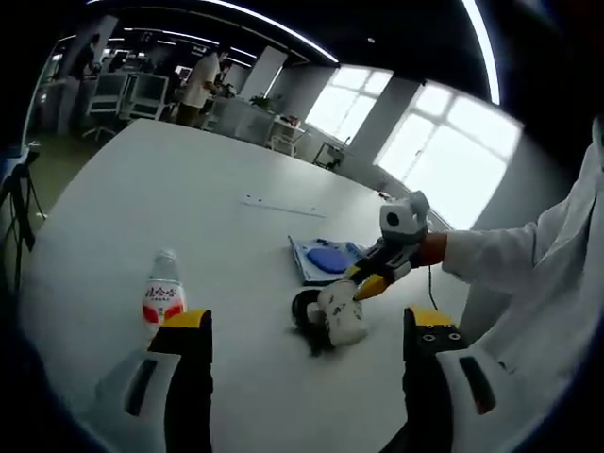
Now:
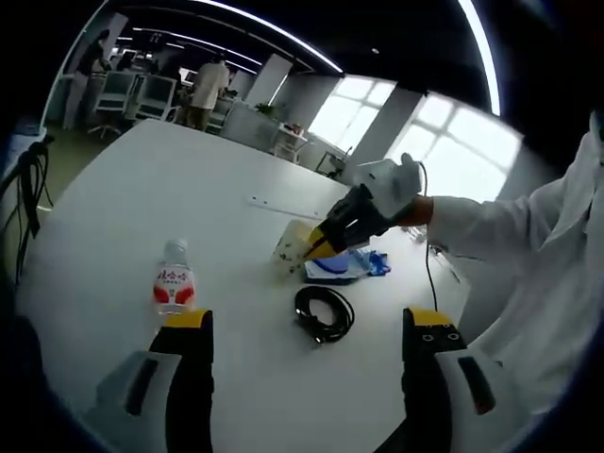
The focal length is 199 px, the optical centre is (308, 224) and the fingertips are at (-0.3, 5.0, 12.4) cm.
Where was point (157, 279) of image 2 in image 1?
[145, 297]
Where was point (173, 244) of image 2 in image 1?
[161, 257]
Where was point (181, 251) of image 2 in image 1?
[170, 263]
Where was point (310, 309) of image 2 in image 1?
[308, 313]
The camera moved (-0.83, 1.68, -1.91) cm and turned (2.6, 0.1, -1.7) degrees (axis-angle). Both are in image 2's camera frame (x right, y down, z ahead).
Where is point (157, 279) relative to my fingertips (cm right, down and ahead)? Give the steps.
In image 1: (145, 297)
Lens distortion: too large to triangulate
Estimated depth ≈ 15.6 cm
Right of the camera ≈ -15.6 cm
Down from the camera ≈ 5.7 cm
From the fingertips = (right, down, depth) - fingertips = (-15.6, 5.7, 15.6) - (-0.3, 5.0, 12.4) = (-15.3, 0.7, 3.2) cm
Is that point where the fingertips would close? no
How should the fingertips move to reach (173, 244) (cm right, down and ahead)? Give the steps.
In image 1: (161, 257)
Lens distortion: too large to triangulate
Estimated depth ≈ 21.1 cm
Right of the camera ≈ -17.3 cm
Down from the camera ≈ 2.6 cm
From the fingertips = (right, down, depth) - fingertips = (-17.3, 2.6, 21.1) - (-0.3, 5.0, 12.4) = (-17.0, -2.4, 8.7) cm
Is that point where the fingertips would close? no
